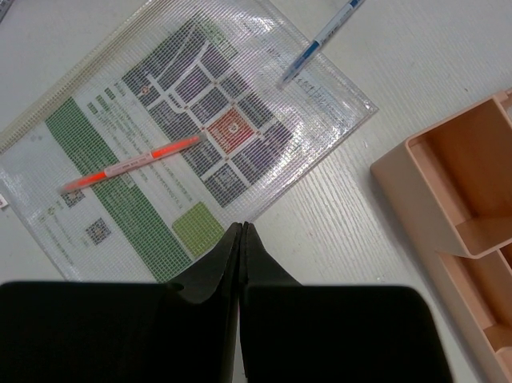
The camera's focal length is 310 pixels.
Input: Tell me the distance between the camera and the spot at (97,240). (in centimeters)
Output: 29.8
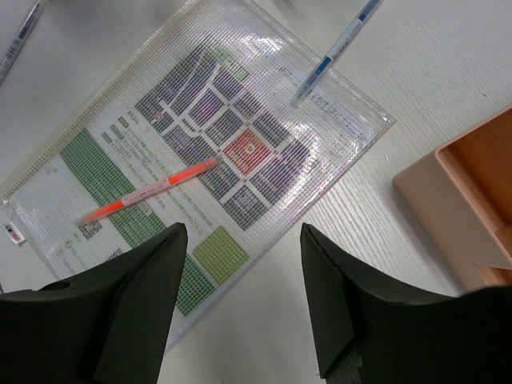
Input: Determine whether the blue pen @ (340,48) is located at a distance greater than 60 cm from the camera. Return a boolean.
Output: False
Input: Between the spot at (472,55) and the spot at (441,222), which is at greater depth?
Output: spot at (472,55)
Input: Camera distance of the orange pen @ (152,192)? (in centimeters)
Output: 29.0
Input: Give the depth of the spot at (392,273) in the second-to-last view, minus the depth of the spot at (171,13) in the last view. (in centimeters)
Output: -5.5
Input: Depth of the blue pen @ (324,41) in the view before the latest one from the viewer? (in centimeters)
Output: 29.1
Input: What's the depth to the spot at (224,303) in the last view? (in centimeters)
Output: 27.7
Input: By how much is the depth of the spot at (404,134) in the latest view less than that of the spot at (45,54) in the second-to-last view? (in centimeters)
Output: 4.7
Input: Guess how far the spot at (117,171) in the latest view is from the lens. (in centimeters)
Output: 30.6
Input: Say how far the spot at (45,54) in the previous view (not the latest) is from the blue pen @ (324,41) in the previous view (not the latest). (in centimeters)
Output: 28.8
